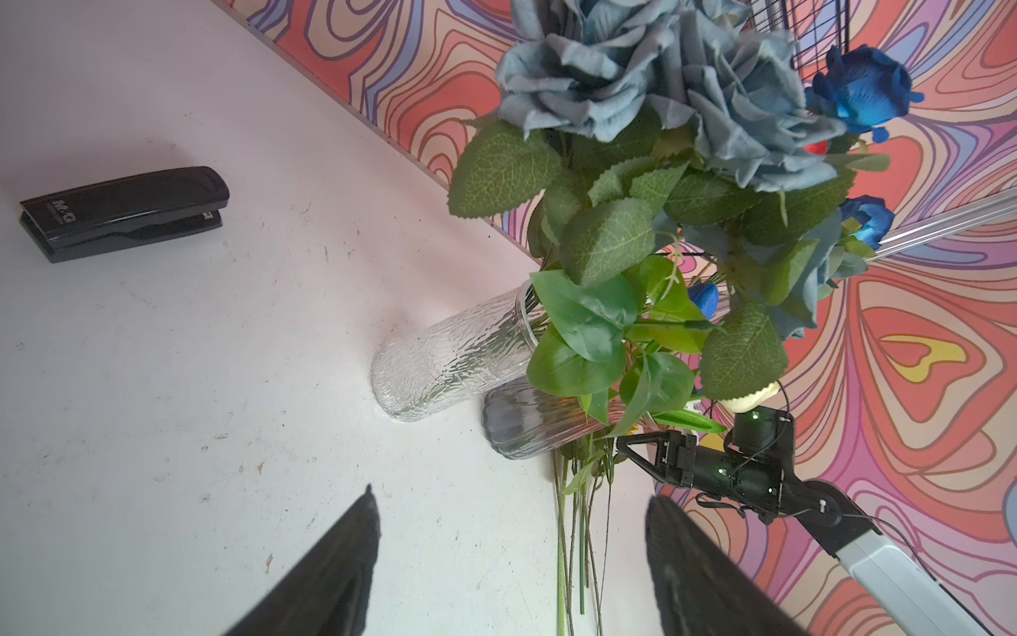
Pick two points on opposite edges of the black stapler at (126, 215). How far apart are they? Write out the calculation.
Physical span ≈ 4.4 cm
Endpoints: (119, 179), (132, 246)
Span in pixels = √((132 - 119)² + (246 - 179)²) = 68 px
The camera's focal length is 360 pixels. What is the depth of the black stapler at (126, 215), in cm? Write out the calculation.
Distance = focal length · physical span / span in pixels = 360 · 4.4 / 68 = 23.3 cm
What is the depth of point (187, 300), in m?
0.27
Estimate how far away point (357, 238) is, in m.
0.41
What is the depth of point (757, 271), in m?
0.19
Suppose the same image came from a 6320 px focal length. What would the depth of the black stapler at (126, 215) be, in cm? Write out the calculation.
Distance = focal length · physical span / span in pixels = 6320 · 4.4 / 68 = 408.9 cm
